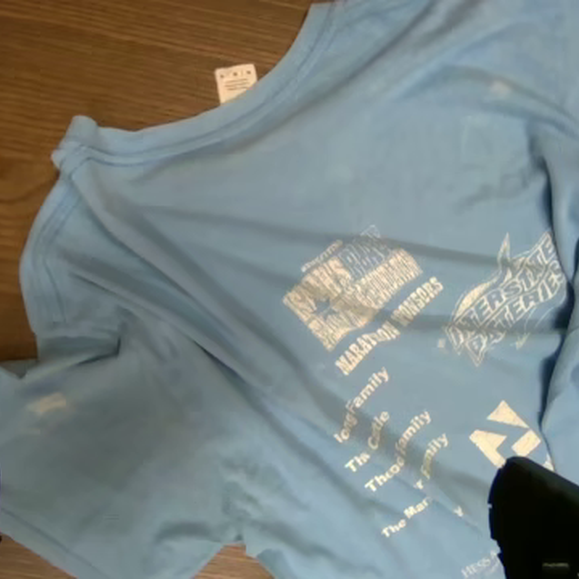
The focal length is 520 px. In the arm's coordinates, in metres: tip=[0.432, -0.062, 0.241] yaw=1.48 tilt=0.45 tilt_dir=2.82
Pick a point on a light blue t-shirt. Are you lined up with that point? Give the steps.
Light blue t-shirt: at (336, 259)
Where the gripper would land: (203, 337)
Error right in the image ≈ 0.088 m
Error up in the image ≈ 0.051 m
Image right, in the arm's axes = (cos(yaw), sin(yaw)) = (cos(1.48), sin(1.48)) = (0.091, 0.996)
Image up, in the arm's axes = (-sin(yaw), cos(yaw)) = (-0.996, 0.091)
Move = error right × image right + error up × image up = 0.088 × (0.091, 0.996) + 0.051 × (-0.996, 0.091) = (-0.043, 0.092) m
New position = tip + move = (0.432, -0.062) + (-0.043, 0.092) = (0.389, 0.030) m
Distance to move = √((-0.043)² + 0.092²) = 0.102 m
Lined up (within 0.02 m)? 0.102 ≥ 0.02, so no
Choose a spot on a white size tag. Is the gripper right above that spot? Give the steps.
White size tag: at (237, 78)
Where the gripper would land: (203, 337)
Error right in the image ≈ 0.020 m
Error up in the image ≈ 0.167 m
Image right, in the arm's axes = (cos(yaw), sin(yaw)) = (cos(1.48), sin(1.48)) = (0.091, 0.996)
Image up, in the arm's axes = (-sin(yaw), cos(yaw)) = (-0.996, 0.091)
Move = error right × image right + error up × image up = 0.020 × (0.091, 0.996) + 0.167 × (-0.996, 0.091) = (-0.165, 0.035) m
New position = tip + move = (0.432, -0.062) + (-0.165, 0.035) = (0.267, -0.027) m
Distance to move = √((-0.165)² + 0.035²) = 0.169 m
Lined up (within 0.02 m)? 0.169 ≥ 0.02, so no
